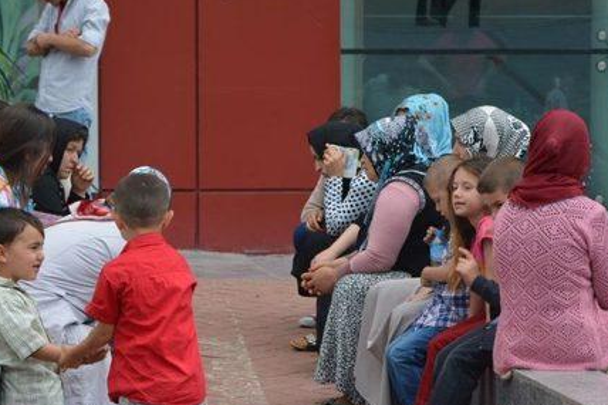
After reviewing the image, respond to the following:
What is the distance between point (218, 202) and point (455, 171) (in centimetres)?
826

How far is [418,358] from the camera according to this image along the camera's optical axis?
9816mm

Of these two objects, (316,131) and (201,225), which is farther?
(201,225)

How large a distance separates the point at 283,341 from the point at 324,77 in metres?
4.38

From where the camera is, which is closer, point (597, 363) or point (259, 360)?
point (597, 363)

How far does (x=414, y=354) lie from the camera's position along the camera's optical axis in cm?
981

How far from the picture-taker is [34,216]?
812 centimetres

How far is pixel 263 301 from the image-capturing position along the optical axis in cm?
1525

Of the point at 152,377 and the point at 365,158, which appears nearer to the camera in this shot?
the point at 152,377

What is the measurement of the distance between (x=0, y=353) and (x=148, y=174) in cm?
77

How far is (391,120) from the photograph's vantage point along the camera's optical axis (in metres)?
11.2

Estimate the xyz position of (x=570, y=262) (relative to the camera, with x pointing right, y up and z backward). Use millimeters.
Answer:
(892, -200, -7856)

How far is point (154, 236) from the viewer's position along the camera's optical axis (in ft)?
25.5

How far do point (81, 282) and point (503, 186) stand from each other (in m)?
1.68

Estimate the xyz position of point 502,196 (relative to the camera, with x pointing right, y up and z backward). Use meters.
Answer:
(0.76, 0.02, -9.01)

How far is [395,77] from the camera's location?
1846 cm

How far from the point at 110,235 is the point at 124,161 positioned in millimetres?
9020

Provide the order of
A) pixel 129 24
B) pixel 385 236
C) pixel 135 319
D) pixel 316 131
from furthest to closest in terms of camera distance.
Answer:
pixel 129 24, pixel 316 131, pixel 385 236, pixel 135 319

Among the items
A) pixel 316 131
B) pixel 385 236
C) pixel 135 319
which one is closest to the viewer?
pixel 135 319

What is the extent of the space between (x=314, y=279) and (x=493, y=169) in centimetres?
249

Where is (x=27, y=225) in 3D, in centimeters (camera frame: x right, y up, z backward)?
(-92, -8, -782)

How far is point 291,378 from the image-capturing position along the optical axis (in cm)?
1240

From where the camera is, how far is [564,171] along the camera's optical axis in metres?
8.00
